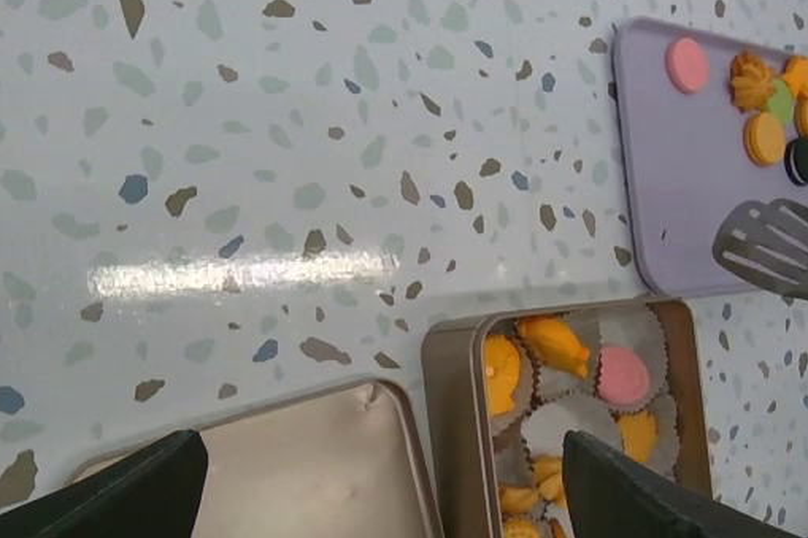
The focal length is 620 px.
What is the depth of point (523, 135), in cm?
42.7
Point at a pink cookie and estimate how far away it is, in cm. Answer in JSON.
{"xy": [684, 56], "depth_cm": 50.8}
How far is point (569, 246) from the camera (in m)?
0.444
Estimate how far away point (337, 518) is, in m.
0.344
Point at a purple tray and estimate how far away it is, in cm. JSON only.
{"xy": [692, 172], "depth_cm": 51.4}
